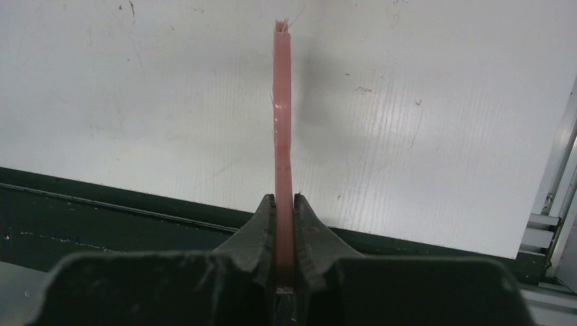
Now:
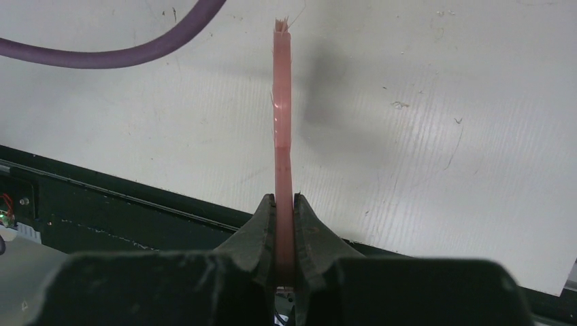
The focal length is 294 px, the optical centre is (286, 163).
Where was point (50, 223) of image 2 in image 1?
[7, 237]
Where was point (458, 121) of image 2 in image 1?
[417, 103]
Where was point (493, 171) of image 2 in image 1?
[452, 148]
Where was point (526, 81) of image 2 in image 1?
[475, 62]
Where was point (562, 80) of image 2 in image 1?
[504, 60]
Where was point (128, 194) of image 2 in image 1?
[94, 199]
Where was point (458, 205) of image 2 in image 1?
[423, 183]
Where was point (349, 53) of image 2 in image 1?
[312, 42]
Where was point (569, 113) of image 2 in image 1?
[512, 91]
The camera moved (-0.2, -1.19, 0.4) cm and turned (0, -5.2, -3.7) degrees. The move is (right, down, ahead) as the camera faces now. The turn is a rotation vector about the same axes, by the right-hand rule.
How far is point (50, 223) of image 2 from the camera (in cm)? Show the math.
Same point in image 1: (7, 237)
Lens distortion: small
Corrected for the turn = (7, 237) rotated by (0, 5.2, 3.7) degrees = (50, 215)
Parallax in y = 215 - 223 = -8 px, too small to triangulate
Estimated depth ≈ 50.1 cm
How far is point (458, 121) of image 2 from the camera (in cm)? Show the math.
Same point in image 1: (417, 103)
Lens distortion: small
Corrected for the turn = (417, 103) rotated by (0, 5.2, 3.7) degrees = (454, 110)
Parallax in y = 110 - 121 = -11 px
Pixels from centre = 110 - 163 = -53 px
Depth = (focal length * move down - pixels from centre * move ahead) / parallax = (294 * (-1.19) - (-53) * 0.4) / (-11) = (-349.86 - (-21.2)) / (-11) = -328.66 / (-11) = 29.9 cm
